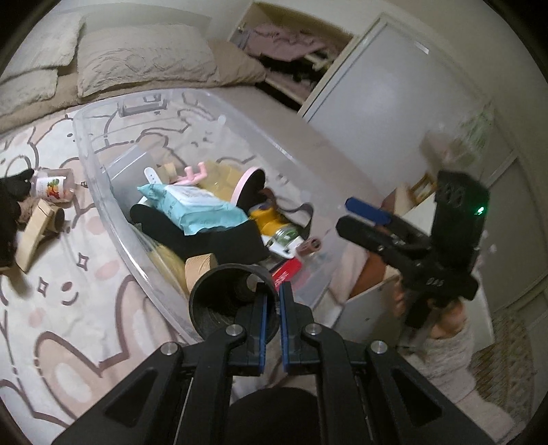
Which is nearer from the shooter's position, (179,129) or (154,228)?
(154,228)

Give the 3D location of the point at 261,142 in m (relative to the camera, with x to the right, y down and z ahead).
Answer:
(-0.016, -0.149, 0.317)

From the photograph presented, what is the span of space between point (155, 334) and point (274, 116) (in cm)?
97.8

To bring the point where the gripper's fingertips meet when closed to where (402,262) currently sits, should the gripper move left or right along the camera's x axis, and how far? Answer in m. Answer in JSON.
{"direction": "right", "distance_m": 0.091}

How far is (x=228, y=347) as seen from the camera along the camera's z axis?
0.069 metres

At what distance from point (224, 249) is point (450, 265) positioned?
0.715ft

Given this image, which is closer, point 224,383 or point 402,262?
point 224,383

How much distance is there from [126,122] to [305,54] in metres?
1.069

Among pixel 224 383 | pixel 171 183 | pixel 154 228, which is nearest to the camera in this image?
pixel 224 383

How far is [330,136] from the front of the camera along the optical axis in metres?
1.017

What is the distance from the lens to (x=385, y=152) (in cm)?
89.3

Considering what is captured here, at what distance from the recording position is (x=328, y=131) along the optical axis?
100.6 centimetres

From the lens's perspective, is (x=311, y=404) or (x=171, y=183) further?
(x=171, y=183)

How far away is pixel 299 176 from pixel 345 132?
86.5cm

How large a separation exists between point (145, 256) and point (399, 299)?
24.5cm

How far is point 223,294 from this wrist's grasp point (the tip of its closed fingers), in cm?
3.2

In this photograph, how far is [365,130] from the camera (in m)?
0.900

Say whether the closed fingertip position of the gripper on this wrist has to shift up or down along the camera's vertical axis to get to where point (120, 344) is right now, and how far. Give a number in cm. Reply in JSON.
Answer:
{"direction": "down", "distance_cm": 11.9}

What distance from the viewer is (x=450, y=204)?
0.146 m

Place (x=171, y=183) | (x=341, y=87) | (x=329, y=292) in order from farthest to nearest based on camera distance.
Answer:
(x=341, y=87) > (x=329, y=292) > (x=171, y=183)

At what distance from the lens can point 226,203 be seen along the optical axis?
0.864 ft

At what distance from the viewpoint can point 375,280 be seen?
15.76 inches

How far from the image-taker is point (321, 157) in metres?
0.849

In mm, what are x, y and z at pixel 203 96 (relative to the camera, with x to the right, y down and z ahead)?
(-126, -258, 316)

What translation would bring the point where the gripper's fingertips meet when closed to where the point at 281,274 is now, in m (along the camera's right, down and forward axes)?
(0.011, 0.010, 0.105)

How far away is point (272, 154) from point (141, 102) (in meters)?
0.245

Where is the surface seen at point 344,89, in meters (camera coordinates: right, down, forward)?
(0.370, -0.739, 0.838)
